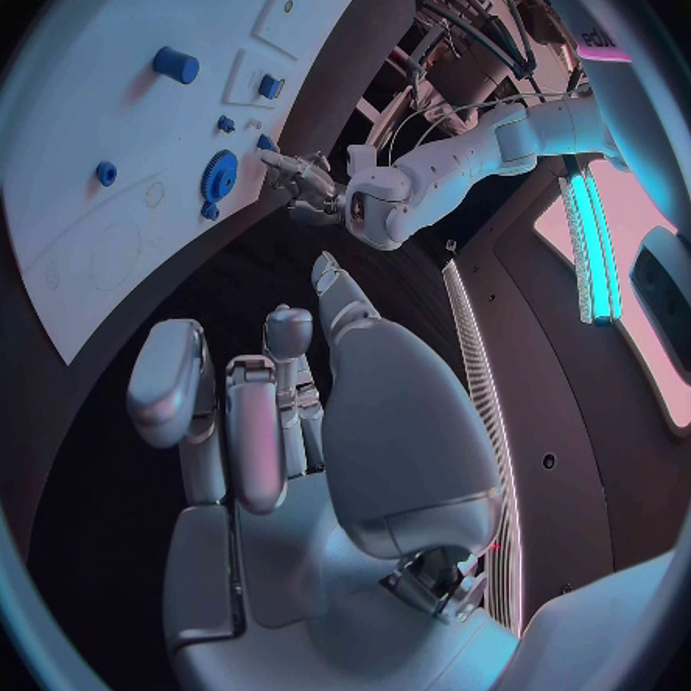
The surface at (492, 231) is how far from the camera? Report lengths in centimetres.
213.2 centimetres, roughly.
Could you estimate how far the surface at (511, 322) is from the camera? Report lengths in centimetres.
Estimated at 146.6 centimetres.
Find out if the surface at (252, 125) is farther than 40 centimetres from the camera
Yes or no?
no
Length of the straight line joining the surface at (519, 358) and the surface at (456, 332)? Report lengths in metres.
Best guess: 0.780 metres.
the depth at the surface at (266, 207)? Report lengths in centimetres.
Approximately 46.4 centimetres.
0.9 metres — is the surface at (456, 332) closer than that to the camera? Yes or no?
no
